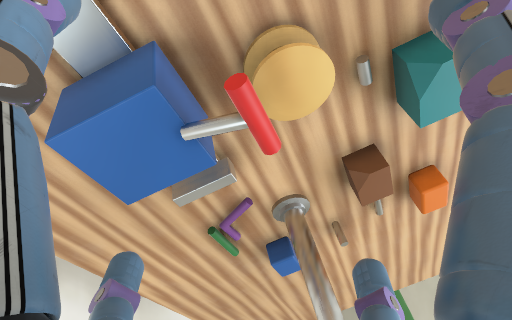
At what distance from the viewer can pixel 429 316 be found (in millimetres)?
2391

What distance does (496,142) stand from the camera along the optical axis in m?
0.066

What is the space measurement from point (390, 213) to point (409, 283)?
480 mm

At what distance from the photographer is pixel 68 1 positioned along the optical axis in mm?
116

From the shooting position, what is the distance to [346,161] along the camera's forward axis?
0.518 meters

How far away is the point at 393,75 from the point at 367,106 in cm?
5.2

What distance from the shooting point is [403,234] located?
773mm

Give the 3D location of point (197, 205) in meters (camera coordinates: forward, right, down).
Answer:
(0.532, -0.095, 0.074)

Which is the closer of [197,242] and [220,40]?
[220,40]

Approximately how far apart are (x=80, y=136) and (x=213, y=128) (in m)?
0.114

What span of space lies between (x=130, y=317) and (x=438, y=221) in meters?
0.772

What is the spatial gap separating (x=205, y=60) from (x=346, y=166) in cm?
27.6

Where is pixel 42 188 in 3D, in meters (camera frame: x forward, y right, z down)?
(0.066, -0.043, 0.006)

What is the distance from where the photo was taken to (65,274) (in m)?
0.923

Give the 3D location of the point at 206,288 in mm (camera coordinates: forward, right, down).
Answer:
(748, -113, 292)

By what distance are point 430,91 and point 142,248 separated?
510mm

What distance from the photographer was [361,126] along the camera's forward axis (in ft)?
1.594

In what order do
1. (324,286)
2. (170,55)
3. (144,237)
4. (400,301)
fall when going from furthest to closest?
(400,301) > (144,237) > (324,286) > (170,55)

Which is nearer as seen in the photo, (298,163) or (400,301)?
(298,163)

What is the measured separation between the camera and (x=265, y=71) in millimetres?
320

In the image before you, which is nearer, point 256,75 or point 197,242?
point 256,75

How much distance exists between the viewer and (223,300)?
81.5 cm

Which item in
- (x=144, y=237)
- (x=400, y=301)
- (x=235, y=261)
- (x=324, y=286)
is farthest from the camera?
(x=400, y=301)
